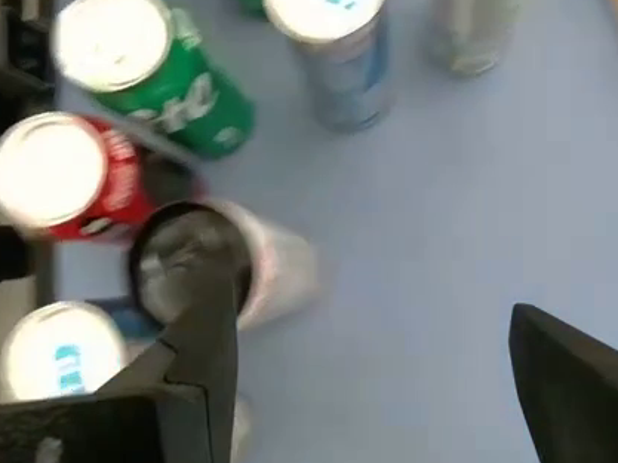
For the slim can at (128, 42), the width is 56 mm.
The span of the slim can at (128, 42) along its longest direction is 125 mm.
